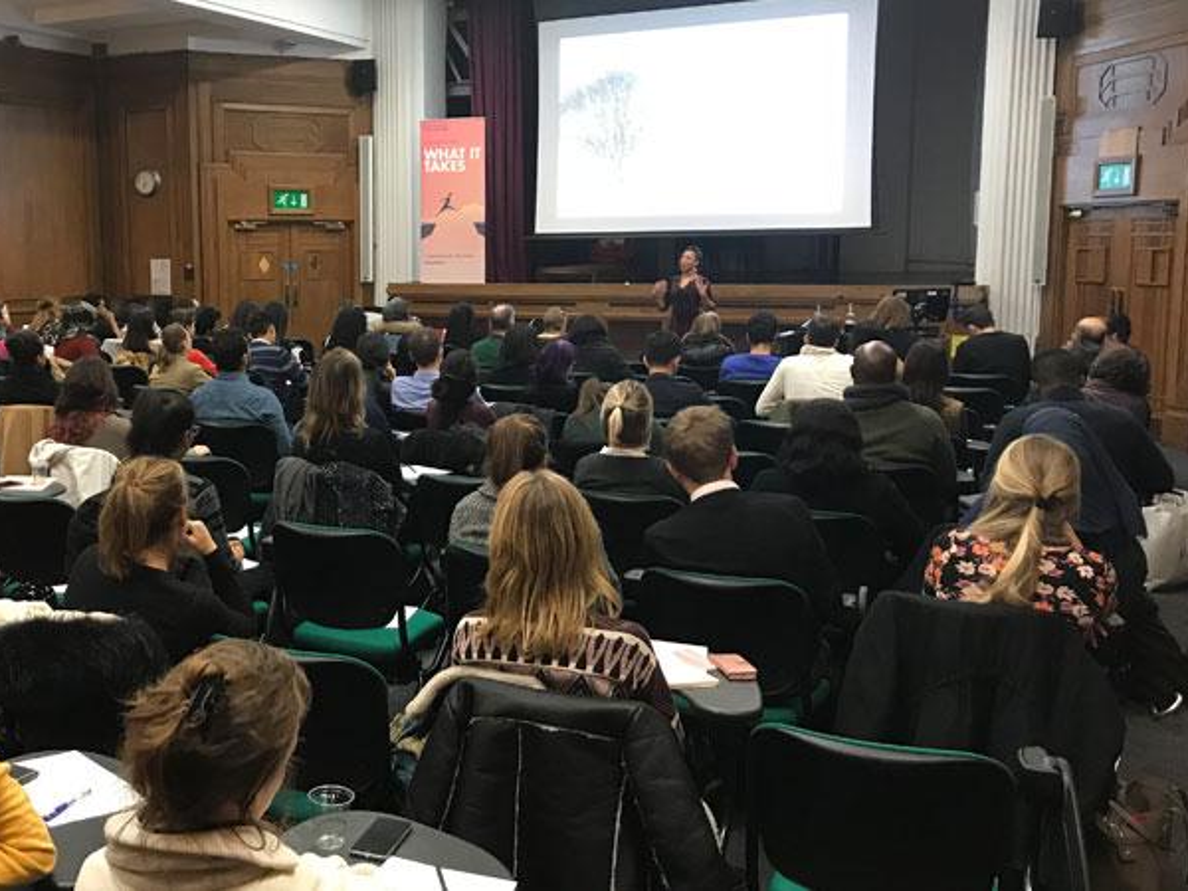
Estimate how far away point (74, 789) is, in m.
2.43
